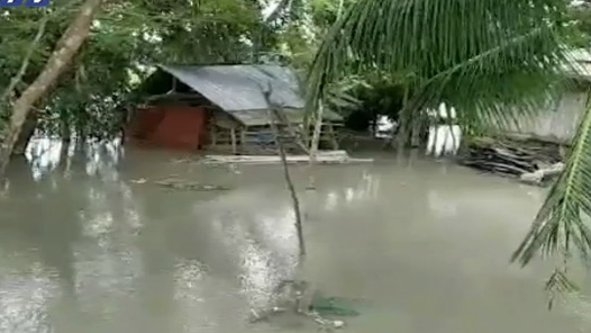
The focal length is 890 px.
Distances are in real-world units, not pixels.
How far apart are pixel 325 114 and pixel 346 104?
1.01 m

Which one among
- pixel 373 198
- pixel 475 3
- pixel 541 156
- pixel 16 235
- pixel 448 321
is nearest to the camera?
pixel 475 3

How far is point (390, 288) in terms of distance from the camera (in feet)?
23.8

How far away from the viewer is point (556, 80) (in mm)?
5861

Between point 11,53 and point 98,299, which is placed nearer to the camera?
point 98,299

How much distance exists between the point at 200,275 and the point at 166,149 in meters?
10.0

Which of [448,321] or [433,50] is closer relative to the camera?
[433,50]

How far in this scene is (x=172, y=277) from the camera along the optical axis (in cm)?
752

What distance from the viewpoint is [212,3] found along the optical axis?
10.6 meters

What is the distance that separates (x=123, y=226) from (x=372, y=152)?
28.3ft

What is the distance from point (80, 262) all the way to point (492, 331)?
12.4 ft

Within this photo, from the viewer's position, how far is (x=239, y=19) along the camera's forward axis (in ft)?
39.3

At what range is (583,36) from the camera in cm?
582

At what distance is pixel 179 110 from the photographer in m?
18.1

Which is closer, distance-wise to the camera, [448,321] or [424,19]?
[424,19]

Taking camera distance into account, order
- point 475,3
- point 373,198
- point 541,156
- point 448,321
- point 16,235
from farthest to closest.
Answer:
point 541,156
point 373,198
point 16,235
point 448,321
point 475,3

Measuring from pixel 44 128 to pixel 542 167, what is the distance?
31.1ft

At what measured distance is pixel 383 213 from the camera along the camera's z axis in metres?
11.0

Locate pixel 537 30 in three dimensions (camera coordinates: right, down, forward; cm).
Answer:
(148, -83, 539)

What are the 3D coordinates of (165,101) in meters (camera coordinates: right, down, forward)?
(-2.65, -1.32, 18.18)

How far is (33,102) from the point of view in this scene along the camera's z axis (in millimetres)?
6884

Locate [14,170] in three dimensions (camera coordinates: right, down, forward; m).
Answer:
(-4.35, 0.06, 13.85)

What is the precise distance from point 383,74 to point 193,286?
2.50 meters
